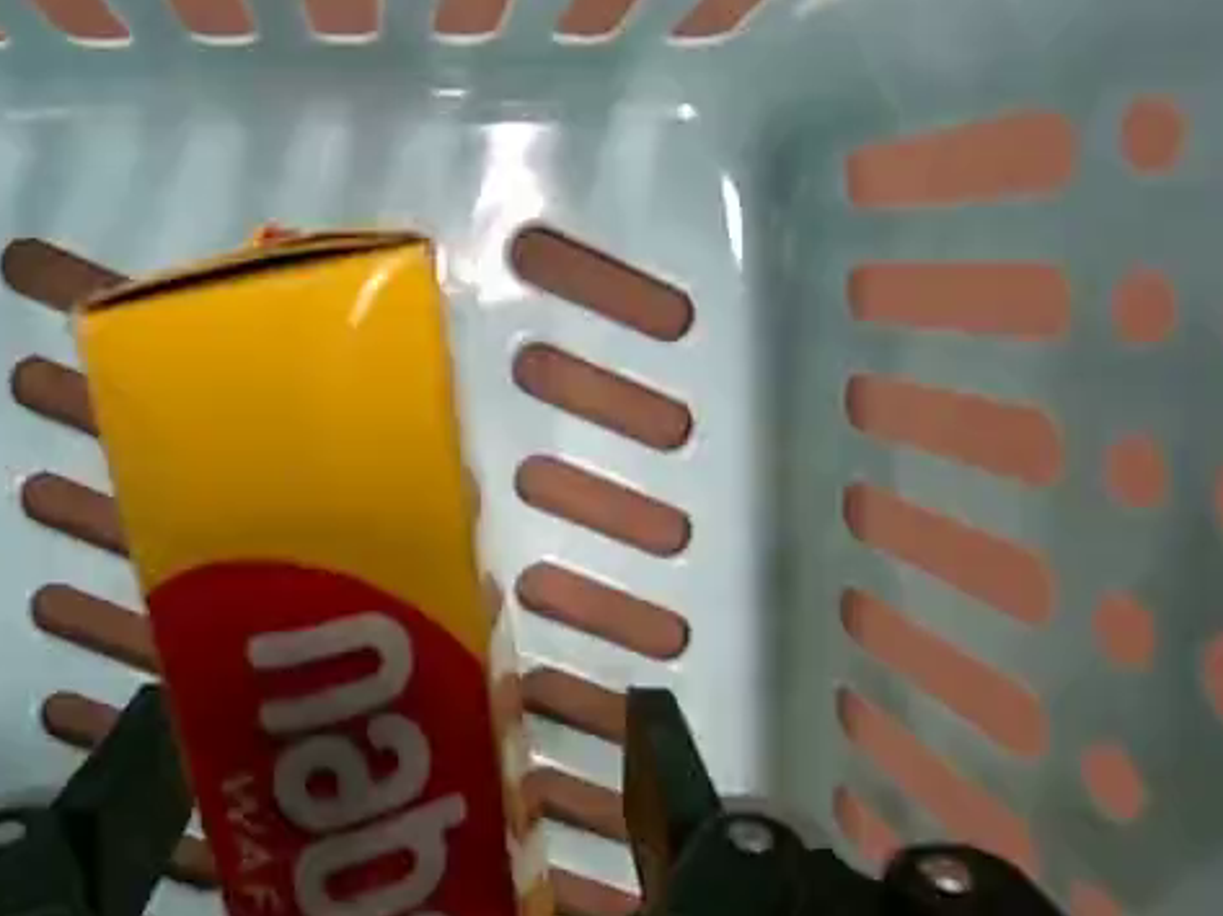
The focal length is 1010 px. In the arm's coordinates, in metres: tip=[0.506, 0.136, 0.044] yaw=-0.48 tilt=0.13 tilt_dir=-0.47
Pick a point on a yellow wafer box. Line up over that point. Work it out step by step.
Yellow wafer box: pixel (306, 617)
Spot straight below the gripper: (411, 722)
Offset right in the picture ~ -0.012 m
Offset up in the picture ~ 0.036 m
Picture right, in the arm's axes = (cos(yaw), sin(yaw)) = (cos(-0.48), sin(-0.48)) = (0.887, -0.462)
Picture up, in the arm's axes = (-sin(yaw), cos(yaw)) = (0.462, 0.887)
Move = offset right * picture right + offset up * picture up = -0.012 * (0.887, -0.462) + 0.036 * (0.462, 0.887) = (0.006, 0.037) m
Goal = tip + move = (0.506, 0.136) + (0.006, 0.037) = (0.512, 0.173) m
Length of the move = sqrt(0.006**2 + 0.037**2) = 0.037 m
Lined up already (within 0.02 m)? 0.037 >= 0.02, so no
